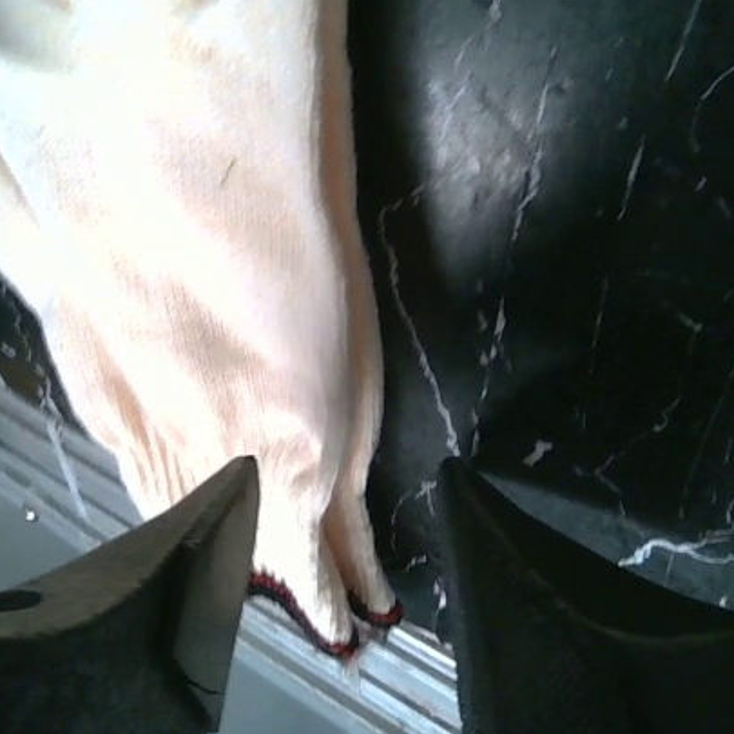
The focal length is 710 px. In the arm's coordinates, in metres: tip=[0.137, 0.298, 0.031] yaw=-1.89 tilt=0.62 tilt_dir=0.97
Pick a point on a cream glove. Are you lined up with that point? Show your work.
Cream glove: pixel (127, 102)
Going straight down, the gripper lands at: (357, 461)
Error right in the image ≈ -0.048 m
Error up in the image ≈ 0.066 m
Image right, in the arm's axes = (cos(yaw), sin(yaw)) = (cos(-1.89), sin(-1.89)) = (-0.314, -0.949)
Image up, in the arm's axes = (-sin(yaw), cos(yaw)) = (0.949, -0.314)
Move = error right × image right + error up × image up = -0.048 × (-0.314, -0.949) + 0.066 × (0.949, -0.314) = (0.078, 0.025) m
Goal = tip + move = (0.137, 0.298) + (0.078, 0.025) = (0.215, 0.323) m
Distance to move = √(0.078² + 0.025²) = 0.082 m
Lined up (within 0.02 m)? 0.082 ≥ 0.02, so no
